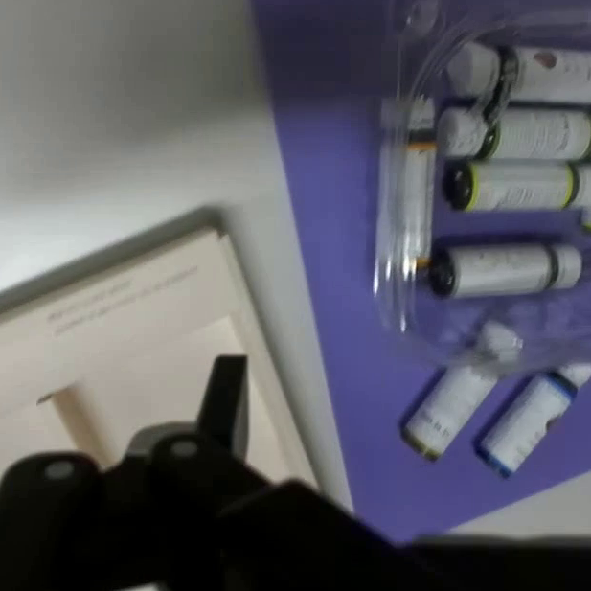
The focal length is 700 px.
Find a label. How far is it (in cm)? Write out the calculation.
Pixel: (561, 77)
Edge pixels: (559, 103), (560, 50)
Apparent size = sqrt((560 - 559)^2 + (103 - 50)^2) = 53 px
Actual size: about 2.4 cm
Distance = focal length * actual size / apparent size = 700 * 2.4 / 53 = 31.7 cm
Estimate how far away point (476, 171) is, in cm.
32.7
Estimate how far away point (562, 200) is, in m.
0.346
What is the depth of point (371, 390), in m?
0.373
